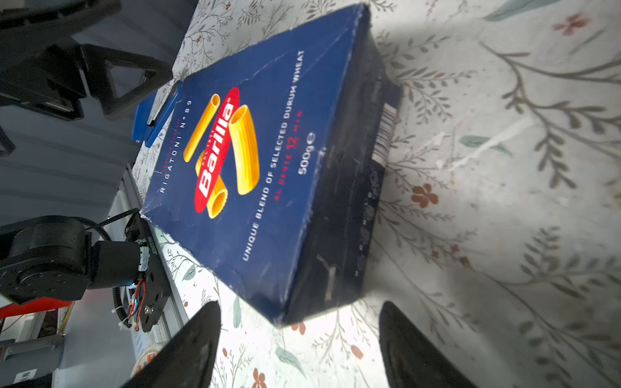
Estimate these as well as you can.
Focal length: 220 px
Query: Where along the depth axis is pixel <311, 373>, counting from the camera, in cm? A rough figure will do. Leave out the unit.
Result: 15
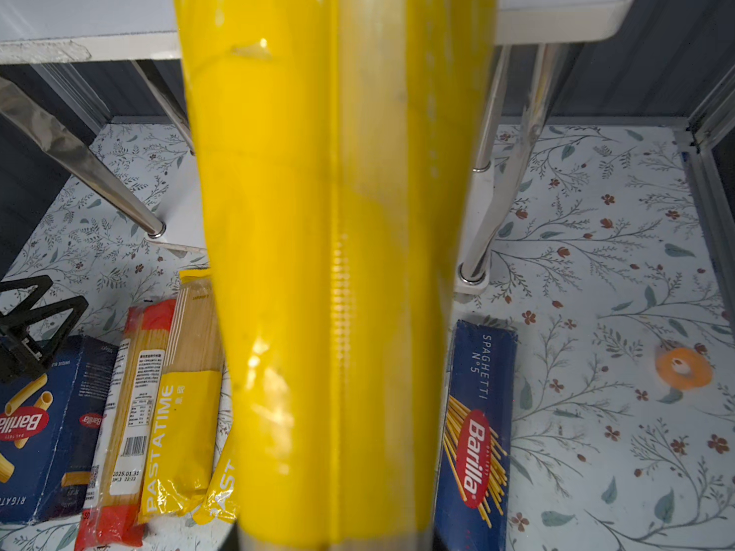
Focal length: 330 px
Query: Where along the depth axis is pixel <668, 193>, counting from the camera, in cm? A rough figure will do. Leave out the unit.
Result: 50
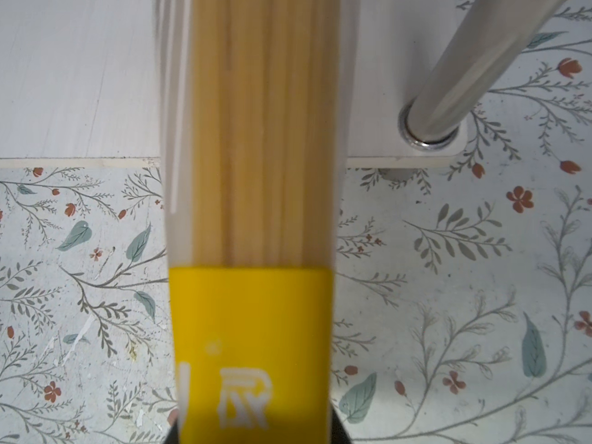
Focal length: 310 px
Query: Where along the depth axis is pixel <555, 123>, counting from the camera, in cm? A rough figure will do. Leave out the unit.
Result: 24
